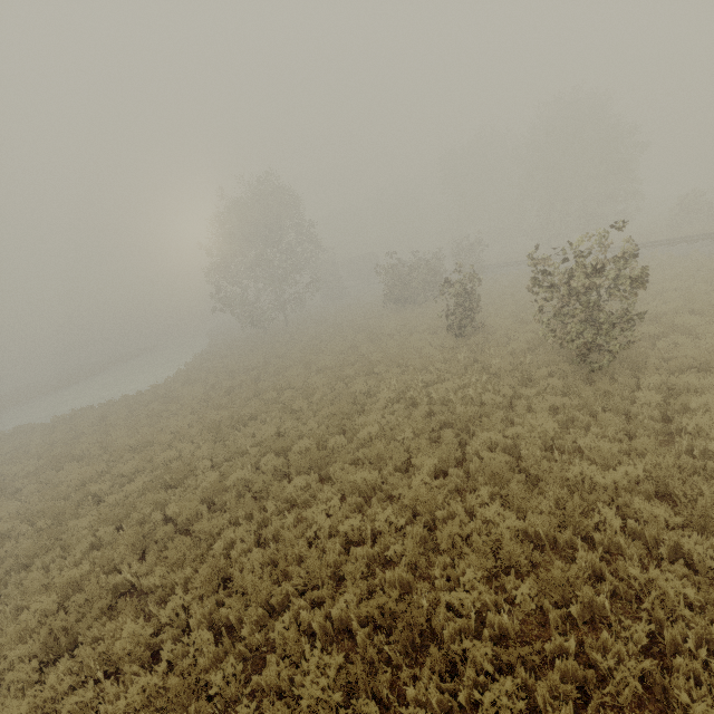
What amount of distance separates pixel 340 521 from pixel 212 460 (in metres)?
6.56

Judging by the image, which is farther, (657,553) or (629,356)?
(629,356)

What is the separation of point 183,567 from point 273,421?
20.7ft

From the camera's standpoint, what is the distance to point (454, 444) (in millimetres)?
8867

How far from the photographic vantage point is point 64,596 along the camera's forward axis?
724 cm

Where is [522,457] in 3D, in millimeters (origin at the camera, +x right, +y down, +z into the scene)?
(3571, 2176, 7695)

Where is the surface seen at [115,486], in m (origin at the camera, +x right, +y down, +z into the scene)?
(-7.98, 4.29, 11.80)

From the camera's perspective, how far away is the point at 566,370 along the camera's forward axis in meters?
10.3

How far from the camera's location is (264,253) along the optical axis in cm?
3016

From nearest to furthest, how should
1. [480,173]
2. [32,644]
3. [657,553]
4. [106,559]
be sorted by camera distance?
[657,553]
[32,644]
[106,559]
[480,173]

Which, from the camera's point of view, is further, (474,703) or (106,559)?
(106,559)

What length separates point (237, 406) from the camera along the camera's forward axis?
53.5 feet

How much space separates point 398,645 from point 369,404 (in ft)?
26.8

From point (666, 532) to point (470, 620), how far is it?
10.2 feet

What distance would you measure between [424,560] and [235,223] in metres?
31.5

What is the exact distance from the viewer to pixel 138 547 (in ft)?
26.8

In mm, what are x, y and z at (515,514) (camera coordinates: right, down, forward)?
(2820, 2800, 6332)

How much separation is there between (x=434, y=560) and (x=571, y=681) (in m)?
2.15

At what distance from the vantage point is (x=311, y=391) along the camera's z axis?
50.0 feet

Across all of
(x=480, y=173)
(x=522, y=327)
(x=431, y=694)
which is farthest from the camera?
(x=480, y=173)

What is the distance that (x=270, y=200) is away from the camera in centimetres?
3155

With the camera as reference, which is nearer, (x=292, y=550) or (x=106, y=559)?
(x=292, y=550)
